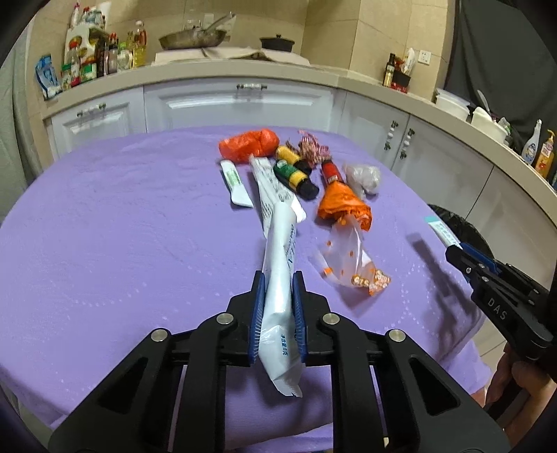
Okay, the purple table at pixel [122, 244] versus the long white milk powder sachet at pixel [280, 265]: which one's closer to the camera?
(a) the purple table
(b) the long white milk powder sachet

(b) the long white milk powder sachet

From where this photo was taken, how far away is the spot at [165, 193]?
(a) 0.234 m
(b) 0.350 m

(a) 0.234 m

Depth comparison between the small white sachet at pixel [237, 188] and the spot at [282, 264]: which is farther?
(a) the small white sachet at pixel [237, 188]
(b) the spot at [282, 264]

(a) the small white sachet at pixel [237, 188]

